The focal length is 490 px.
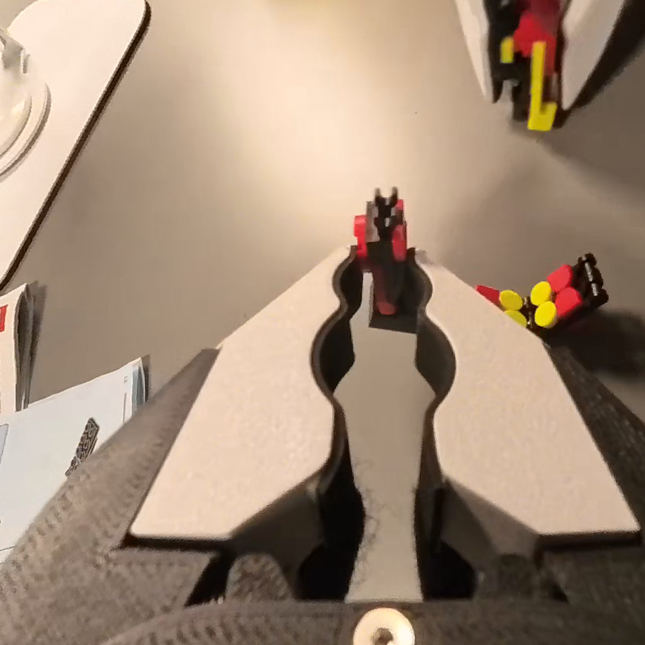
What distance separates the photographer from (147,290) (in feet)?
0.836

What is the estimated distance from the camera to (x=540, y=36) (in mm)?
144

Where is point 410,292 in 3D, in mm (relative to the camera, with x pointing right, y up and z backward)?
(25, 9, -132)

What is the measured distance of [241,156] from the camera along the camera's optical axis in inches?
9.85

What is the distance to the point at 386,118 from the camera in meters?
0.211

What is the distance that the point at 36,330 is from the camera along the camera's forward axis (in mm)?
288

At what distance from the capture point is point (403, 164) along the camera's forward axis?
20.0cm

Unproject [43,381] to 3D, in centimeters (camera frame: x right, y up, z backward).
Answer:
(-13.6, -2.8, -27.2)

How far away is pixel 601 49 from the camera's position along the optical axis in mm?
143

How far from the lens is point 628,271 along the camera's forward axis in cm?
14.5

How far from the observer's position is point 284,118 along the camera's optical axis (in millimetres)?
243
